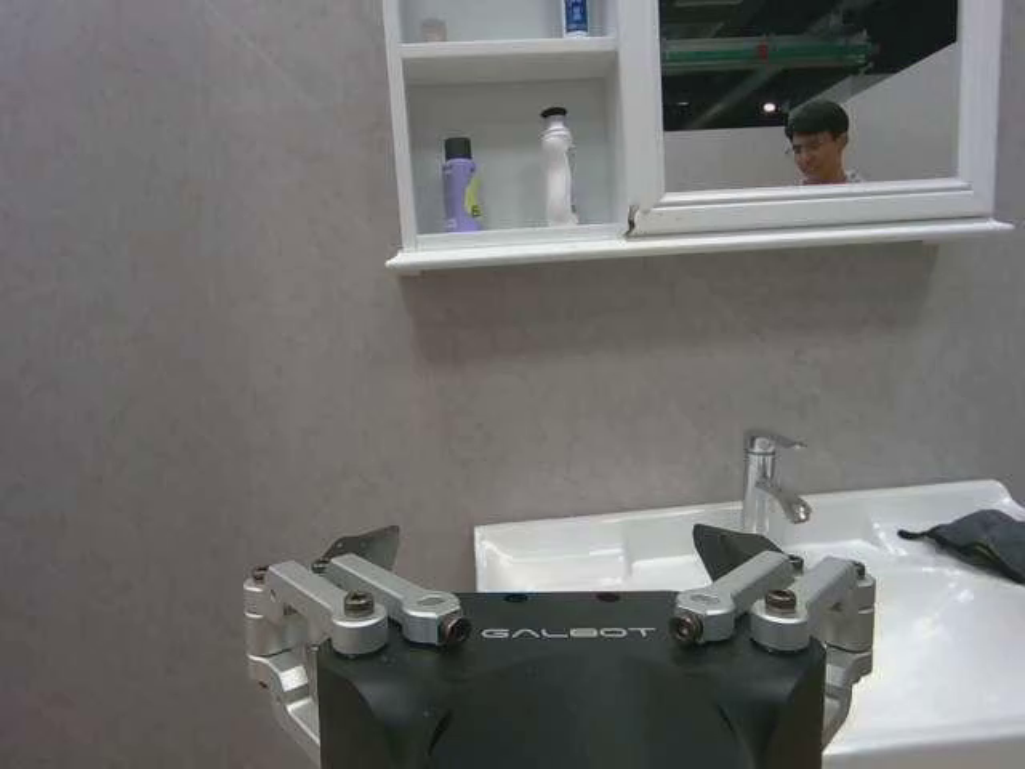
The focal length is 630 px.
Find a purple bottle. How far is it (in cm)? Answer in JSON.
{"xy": [460, 169], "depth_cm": 77.2}
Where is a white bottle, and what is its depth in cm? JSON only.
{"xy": [556, 140], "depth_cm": 76.3}
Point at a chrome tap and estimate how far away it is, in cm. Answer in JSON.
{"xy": [763, 492], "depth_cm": 83.9}
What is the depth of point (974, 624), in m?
0.748
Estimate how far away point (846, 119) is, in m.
0.790
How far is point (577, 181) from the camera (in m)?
0.852
